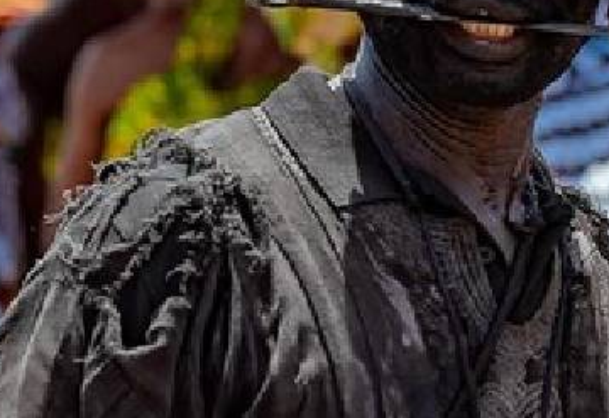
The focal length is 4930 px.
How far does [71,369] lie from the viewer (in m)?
4.02

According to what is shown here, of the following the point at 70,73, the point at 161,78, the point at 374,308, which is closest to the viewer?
the point at 374,308

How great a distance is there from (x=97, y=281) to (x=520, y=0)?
47 centimetres

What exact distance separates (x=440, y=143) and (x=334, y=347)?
1.08ft

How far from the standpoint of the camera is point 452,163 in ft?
14.5

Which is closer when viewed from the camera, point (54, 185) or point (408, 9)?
point (408, 9)

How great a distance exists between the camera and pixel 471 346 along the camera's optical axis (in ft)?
14.2

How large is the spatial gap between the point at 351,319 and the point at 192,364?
18 centimetres

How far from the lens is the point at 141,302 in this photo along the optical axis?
160 inches

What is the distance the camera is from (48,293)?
4.08 metres

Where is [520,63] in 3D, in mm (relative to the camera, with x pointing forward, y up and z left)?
(4294, 127, -188)

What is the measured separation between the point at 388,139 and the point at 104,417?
20.1 inches

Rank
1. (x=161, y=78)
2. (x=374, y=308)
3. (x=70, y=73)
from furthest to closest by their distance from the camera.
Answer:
(x=70, y=73) → (x=161, y=78) → (x=374, y=308)

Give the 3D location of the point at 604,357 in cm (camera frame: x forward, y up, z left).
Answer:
(456, -14, -28)

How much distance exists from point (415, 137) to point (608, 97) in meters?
3.80

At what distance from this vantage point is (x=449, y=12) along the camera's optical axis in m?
4.22

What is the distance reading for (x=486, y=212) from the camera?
4.46 metres

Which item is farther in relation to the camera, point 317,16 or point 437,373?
point 317,16

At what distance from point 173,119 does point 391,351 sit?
6.81 metres

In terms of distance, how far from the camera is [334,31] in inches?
476

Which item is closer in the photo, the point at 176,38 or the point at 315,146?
the point at 315,146

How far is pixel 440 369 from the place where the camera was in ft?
14.0

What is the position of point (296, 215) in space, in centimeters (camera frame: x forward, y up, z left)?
(424, -1, 1)
